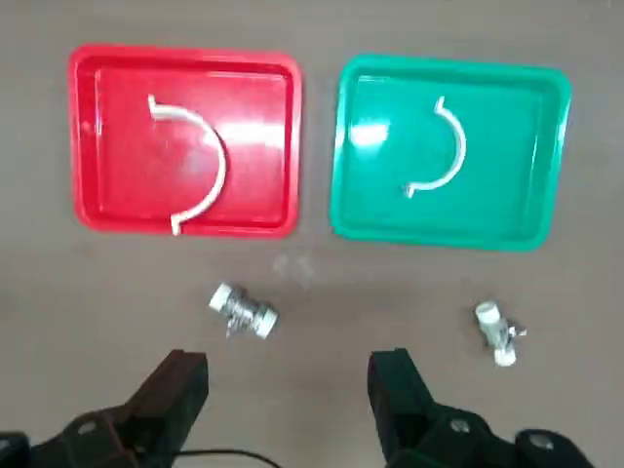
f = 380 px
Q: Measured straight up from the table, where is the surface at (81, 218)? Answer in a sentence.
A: Its height is 2.3 centimeters.
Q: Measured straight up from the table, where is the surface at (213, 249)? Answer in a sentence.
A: Its height is 0.0 centimeters.
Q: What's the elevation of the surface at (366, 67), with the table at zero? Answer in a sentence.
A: It's 1.8 centimeters up.
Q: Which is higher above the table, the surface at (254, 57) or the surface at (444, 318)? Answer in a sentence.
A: The surface at (254, 57) is higher.
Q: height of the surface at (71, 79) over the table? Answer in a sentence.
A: It's 1.9 centimeters up.
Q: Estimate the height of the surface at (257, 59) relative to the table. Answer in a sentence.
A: Its height is 2.2 centimeters.
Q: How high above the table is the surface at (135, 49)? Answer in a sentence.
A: Its height is 2.0 centimeters.
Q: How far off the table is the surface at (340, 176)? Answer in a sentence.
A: It's 1.8 centimeters up.
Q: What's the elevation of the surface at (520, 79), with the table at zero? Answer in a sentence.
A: Its height is 1.8 centimeters.
